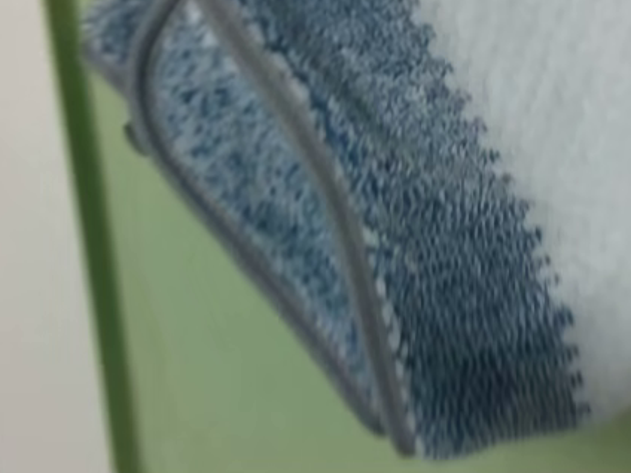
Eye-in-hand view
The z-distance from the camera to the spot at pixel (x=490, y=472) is 12.2 in.
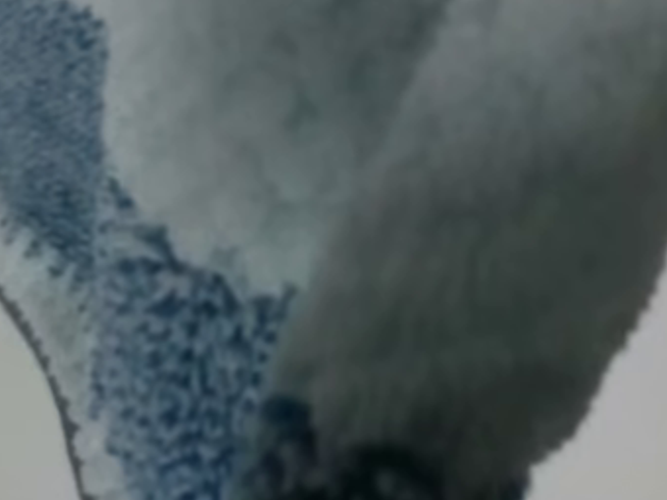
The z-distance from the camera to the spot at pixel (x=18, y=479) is 13.0 in.
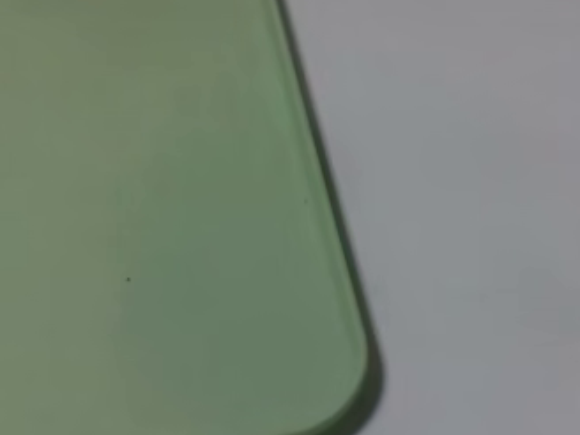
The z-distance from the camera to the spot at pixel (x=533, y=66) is 19.2 in.
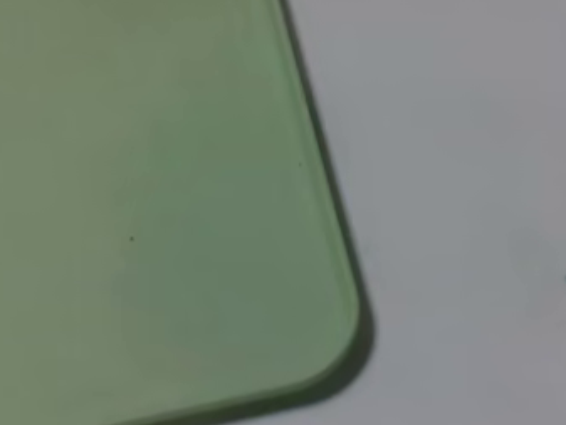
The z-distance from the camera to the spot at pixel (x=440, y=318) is 16.0 in.
